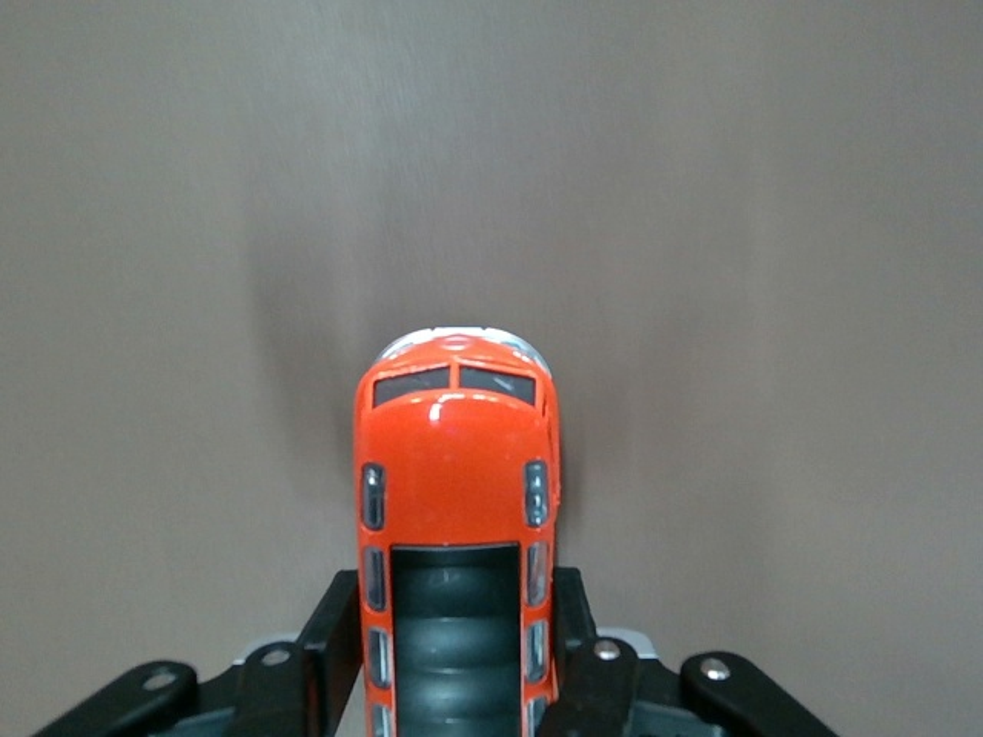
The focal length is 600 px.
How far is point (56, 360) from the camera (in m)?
0.161
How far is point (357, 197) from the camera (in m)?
0.160
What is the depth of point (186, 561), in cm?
16.8
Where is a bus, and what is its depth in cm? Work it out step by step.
Position in the image: (455, 403)
Opposite edges: (358, 532), (555, 532)
Size in the image = 555 − 358 = 197 px
Physical size ≈ 4.3 cm
Depth = focal length × physical size ÷ size in the image = 600 × 4.3 ÷ 197 = 13.1 cm
